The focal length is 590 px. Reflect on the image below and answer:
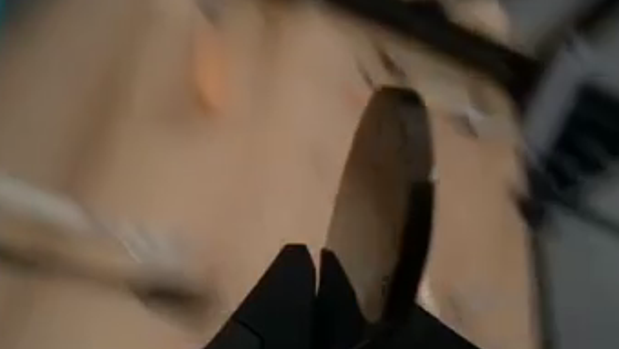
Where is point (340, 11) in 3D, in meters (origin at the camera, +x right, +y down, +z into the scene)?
(0.038, -0.203, 0.743)

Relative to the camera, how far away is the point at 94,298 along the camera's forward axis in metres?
0.430

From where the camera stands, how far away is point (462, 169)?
688mm

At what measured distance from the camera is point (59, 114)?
49.8 centimetres

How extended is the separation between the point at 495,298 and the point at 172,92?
379 millimetres

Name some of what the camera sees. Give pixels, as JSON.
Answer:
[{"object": "dark fork", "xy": [386, 190]}]

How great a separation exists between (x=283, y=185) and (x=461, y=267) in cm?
19.9

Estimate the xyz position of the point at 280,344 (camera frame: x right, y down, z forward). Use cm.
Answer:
(-0.3, 1.9, 6.8)

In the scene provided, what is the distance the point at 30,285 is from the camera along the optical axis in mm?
414

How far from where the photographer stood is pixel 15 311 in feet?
1.314

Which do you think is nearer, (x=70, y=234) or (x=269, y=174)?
(x=70, y=234)

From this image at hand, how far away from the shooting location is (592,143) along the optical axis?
2.759 ft

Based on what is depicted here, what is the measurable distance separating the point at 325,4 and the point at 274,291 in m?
0.692

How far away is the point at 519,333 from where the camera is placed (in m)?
0.593

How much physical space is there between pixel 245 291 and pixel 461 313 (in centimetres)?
21.9

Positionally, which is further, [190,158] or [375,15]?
[375,15]

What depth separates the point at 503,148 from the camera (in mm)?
739

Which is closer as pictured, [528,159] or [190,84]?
[190,84]
